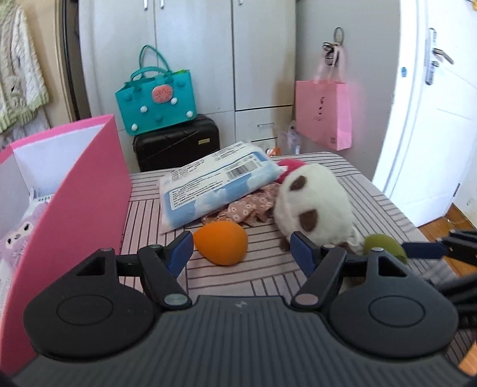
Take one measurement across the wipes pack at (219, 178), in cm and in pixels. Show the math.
Real size ≈ 13.1 cm
Edges: (160, 206), (267, 156)
Size in the image = √((267 - 160)² + (206 - 156)²) = 118 px
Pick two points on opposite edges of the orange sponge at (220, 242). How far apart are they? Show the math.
Real size ≈ 4.0 cm
Edges: (220, 221), (220, 265)
Size in the image = 265 - 221 = 44 px
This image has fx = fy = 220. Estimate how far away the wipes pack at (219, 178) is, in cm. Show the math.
Depth = focal length · real size / size in the image = 220 · 13.1 / 118 = 24.4 cm
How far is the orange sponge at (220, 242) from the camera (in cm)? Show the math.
Depth = focal length · real size / size in the image = 220 · 4.0 / 44 = 20.0 cm
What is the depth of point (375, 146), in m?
0.676
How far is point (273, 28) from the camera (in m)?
0.901
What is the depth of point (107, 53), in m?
0.713
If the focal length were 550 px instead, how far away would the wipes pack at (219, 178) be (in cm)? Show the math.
Depth = focal length · real size / size in the image = 550 · 13.1 / 118 = 61.1 cm
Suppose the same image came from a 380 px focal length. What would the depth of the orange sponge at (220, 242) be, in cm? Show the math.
Depth = focal length · real size / size in the image = 380 · 4.0 / 44 = 34.5 cm
